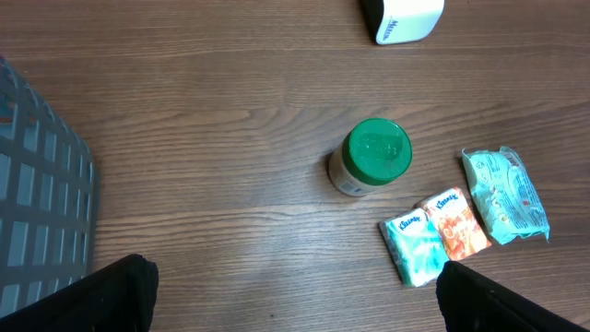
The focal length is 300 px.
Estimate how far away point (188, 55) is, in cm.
38.7
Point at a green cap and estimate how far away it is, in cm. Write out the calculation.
Position in the image: (378, 146)
Edge pixels: (353, 175), (401, 128)
Span in the image = √((401 − 353)² + (175 − 128)²) = 67 px
Physical span ≈ 6.9 cm
Depth = focal length × physical span / span in the image = 300 × 6.9 / 67 = 30.9 cm
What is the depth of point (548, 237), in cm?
35.3
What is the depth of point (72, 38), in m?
0.37
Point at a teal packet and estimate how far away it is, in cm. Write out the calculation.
Position in the image: (504, 194)
Edge pixels: (485, 150), (523, 237)
Span in the image = √((523 − 485)² + (237 − 150)²) = 95 px
Physical span ≈ 11.1 cm
Depth = focal length × physical span / span in the image = 300 × 11.1 / 95 = 35.1 cm
